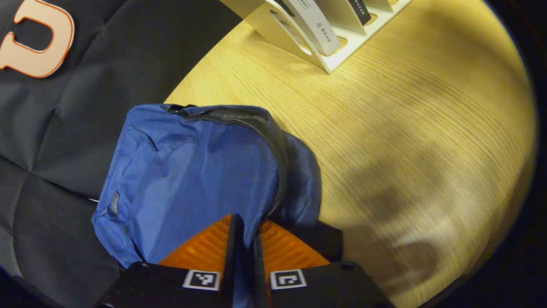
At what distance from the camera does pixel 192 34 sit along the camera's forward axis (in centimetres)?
44.2

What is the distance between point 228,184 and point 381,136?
16.3cm

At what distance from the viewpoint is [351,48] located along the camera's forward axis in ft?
0.705

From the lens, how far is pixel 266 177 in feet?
0.494

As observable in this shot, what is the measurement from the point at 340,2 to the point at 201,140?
26.3 cm

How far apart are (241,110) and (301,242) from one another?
0.532 ft

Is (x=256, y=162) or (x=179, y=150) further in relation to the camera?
(x=179, y=150)

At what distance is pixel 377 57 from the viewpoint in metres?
0.204

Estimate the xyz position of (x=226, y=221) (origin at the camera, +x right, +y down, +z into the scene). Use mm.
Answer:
(-31, 55, 130)

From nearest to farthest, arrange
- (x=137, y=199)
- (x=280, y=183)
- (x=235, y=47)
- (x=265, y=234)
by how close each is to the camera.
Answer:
(x=265, y=234)
(x=280, y=183)
(x=137, y=199)
(x=235, y=47)

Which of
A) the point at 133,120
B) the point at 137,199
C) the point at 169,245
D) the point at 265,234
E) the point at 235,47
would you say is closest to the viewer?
the point at 265,234

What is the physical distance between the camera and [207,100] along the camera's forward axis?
1.309 feet

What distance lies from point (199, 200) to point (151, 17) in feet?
1.767

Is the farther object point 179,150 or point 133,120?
point 133,120

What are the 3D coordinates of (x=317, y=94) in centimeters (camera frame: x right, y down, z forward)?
(6.0, -8.7, 24.5)

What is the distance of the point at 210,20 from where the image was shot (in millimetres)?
431

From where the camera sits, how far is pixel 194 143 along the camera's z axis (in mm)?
239

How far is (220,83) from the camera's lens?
398 mm

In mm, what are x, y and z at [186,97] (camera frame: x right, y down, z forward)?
(-230, -172, 475)

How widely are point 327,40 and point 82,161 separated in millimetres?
837

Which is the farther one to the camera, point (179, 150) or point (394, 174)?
point (179, 150)

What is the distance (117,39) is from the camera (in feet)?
1.047

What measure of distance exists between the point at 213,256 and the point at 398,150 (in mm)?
187
